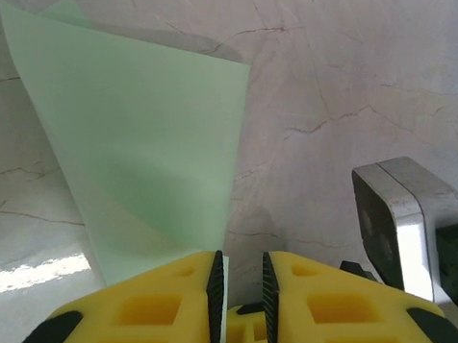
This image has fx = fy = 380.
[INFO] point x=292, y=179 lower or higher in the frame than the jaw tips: Higher.
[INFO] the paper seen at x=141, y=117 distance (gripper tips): 6.1 centimetres.
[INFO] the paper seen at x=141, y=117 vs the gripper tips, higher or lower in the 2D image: Higher.
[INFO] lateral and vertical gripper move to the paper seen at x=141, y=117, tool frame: Left 3.3 centimetres, up 2.0 centimetres.
